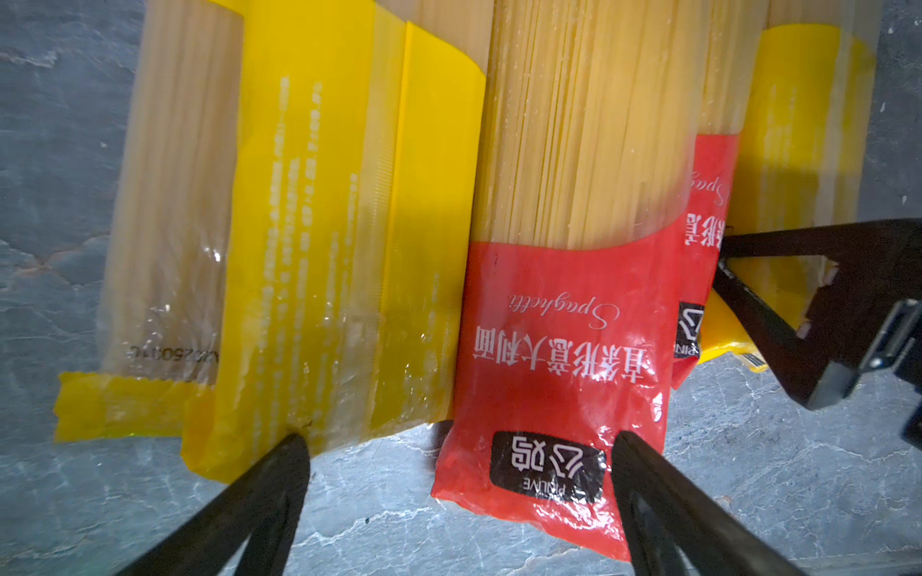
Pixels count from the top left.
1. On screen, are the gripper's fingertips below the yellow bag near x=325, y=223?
yes
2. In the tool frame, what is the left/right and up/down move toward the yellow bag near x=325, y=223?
left 4 cm, up 6 cm
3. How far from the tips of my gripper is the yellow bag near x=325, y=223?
7 cm
